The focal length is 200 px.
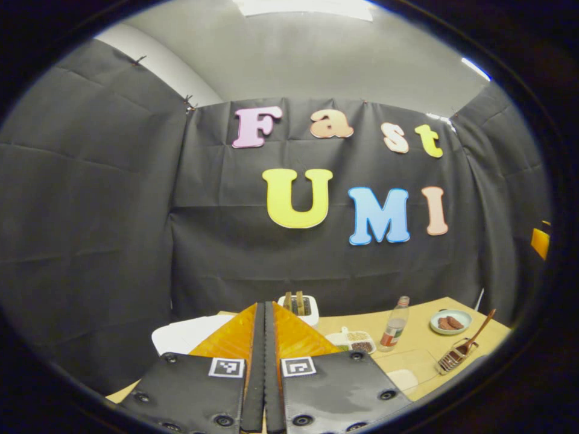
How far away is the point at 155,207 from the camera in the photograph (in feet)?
2.71

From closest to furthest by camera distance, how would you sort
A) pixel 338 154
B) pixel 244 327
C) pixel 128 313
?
pixel 244 327 < pixel 128 313 < pixel 338 154

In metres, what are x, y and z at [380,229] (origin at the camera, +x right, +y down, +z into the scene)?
(0.458, 0.068, 0.892)

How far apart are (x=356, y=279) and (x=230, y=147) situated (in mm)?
1064

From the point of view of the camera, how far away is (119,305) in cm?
50.1

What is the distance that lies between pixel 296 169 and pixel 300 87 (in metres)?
2.27

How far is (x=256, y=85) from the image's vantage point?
226.2cm

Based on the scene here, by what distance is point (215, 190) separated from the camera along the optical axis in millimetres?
952

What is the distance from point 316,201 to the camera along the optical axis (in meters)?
0.91

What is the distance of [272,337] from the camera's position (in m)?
0.09

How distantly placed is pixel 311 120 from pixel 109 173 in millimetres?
1116

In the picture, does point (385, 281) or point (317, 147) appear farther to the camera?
point (317, 147)

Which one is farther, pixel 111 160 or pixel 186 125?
pixel 186 125

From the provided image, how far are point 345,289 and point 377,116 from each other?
119.8 centimetres

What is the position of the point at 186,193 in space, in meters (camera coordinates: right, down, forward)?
(-0.567, -0.150, 0.954)

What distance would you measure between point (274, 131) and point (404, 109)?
102.5 centimetres

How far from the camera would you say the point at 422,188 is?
91.5 centimetres

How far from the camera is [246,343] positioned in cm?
8.7

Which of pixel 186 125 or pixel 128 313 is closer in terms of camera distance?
pixel 128 313

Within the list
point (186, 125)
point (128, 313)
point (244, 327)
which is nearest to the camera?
point (244, 327)

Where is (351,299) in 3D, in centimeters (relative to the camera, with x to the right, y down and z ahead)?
(32.2, 46.0, 84.2)

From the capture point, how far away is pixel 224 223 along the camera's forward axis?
90.8cm

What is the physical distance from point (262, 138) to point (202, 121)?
1.678 ft
